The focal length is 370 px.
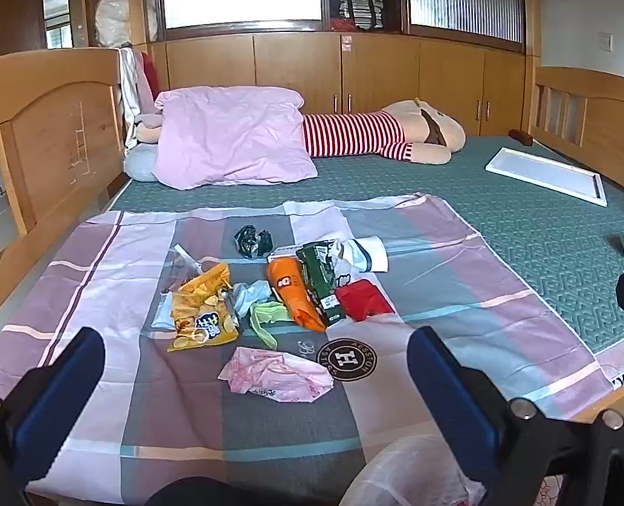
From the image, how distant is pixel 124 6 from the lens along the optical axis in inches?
46.32

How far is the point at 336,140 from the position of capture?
4.197 feet

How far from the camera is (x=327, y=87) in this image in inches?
60.27

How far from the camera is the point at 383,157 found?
52.09 inches

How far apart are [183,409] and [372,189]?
81.0cm

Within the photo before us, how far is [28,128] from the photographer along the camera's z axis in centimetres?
55.8

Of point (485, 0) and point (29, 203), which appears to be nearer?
point (29, 203)

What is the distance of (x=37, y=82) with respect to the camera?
0.559 meters

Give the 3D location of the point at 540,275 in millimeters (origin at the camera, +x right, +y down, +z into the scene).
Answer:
(482, 54, 669)

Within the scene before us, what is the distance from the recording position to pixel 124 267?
668 mm

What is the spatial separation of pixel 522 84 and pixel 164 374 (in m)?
2.091

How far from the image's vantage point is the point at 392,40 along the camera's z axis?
1.461 m

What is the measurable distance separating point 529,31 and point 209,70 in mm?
1671

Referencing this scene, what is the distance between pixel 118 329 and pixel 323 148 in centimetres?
96.7

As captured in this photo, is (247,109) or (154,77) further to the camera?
(154,77)

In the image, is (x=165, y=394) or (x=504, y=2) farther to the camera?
(x=504, y=2)

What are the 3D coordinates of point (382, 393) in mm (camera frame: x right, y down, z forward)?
(94, 179, 447)

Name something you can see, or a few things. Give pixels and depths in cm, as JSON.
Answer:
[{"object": "red wrapper", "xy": [365, 301], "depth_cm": 55.5}, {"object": "green wrapper", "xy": [321, 283], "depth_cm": 53.1}, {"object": "pink plastic bag", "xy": [276, 373], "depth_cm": 41.2}, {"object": "dark crumpled wrapper", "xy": [252, 240], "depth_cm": 70.4}, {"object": "orange packet", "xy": [291, 292], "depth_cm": 54.5}, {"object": "yellow snack bag", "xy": [200, 313], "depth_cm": 48.6}]
